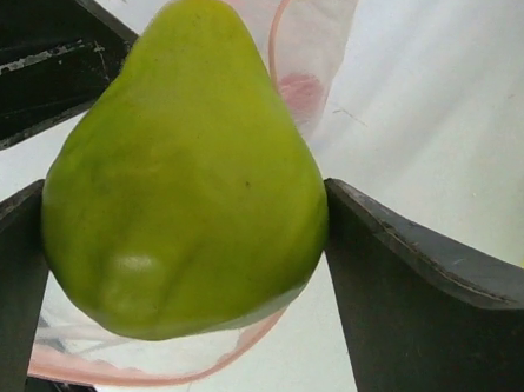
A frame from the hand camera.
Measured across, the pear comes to 65 mm.
